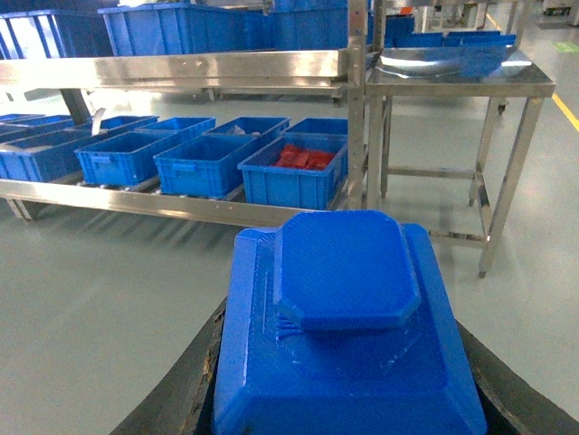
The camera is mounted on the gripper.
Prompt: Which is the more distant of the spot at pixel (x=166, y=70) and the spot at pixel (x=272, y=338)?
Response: The spot at pixel (x=166, y=70)

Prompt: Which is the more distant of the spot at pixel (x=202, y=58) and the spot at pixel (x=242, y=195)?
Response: The spot at pixel (x=242, y=195)

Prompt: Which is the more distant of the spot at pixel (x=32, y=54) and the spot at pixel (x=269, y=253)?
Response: The spot at pixel (x=32, y=54)

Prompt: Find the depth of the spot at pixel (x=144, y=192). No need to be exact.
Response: Approximately 159 centimetres

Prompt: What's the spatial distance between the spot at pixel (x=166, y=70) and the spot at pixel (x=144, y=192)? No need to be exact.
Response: Approximately 59 centimetres

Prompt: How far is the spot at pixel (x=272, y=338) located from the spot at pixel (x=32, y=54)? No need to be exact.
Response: Approximately 172 centimetres

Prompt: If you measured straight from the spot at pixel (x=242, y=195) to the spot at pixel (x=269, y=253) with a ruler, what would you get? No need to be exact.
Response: Approximately 149 centimetres

